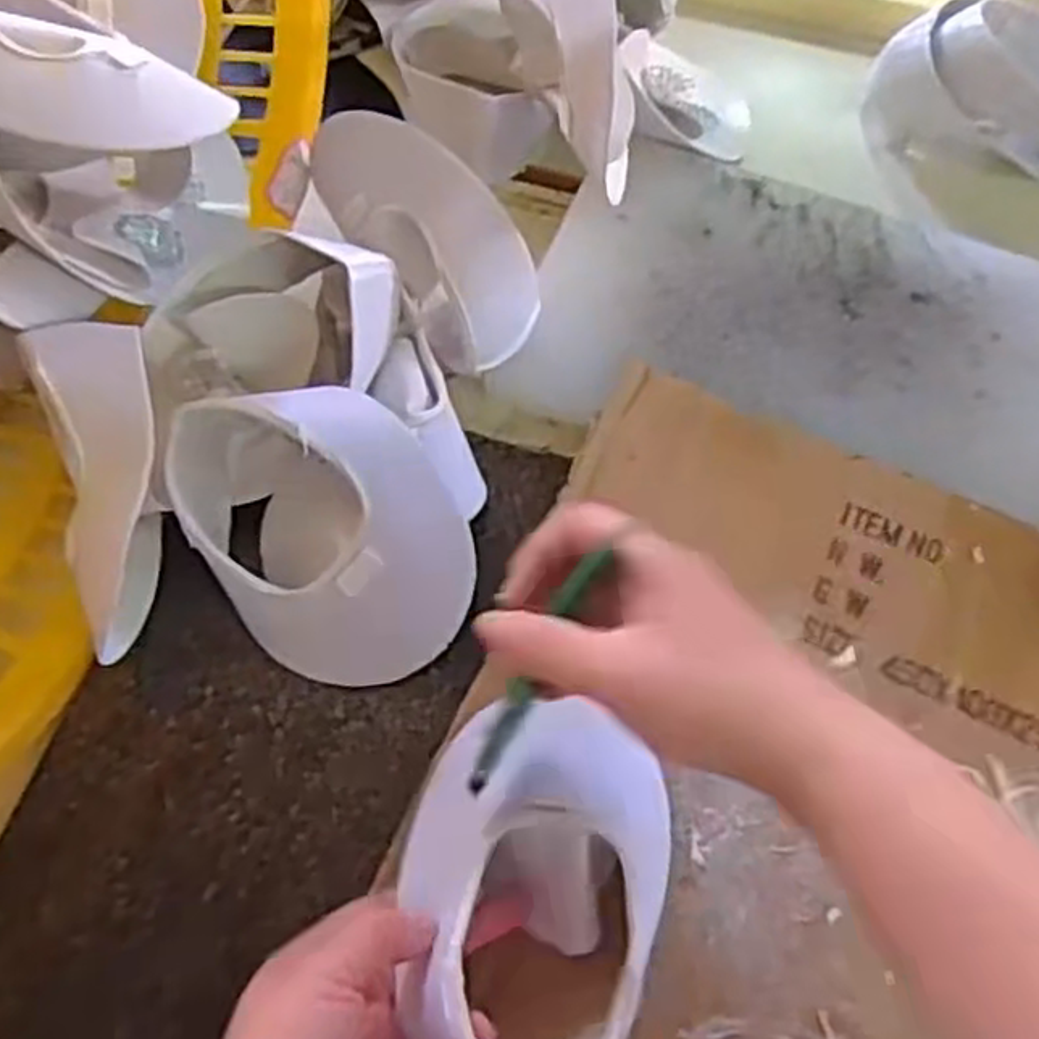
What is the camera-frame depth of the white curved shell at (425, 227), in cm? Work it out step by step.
Opposite edges: (336, 114), (518, 350)
True size parallel to the image plane ~ 16.0 cm
Apparent size = sqrt((518 - 336)**2 + (350 - 114)**2) = 298 px
Focal length ~ 1040 px
Depth = focal length * true size / apparent size = 1040 * 16.0 / 298 = 55.8 cm
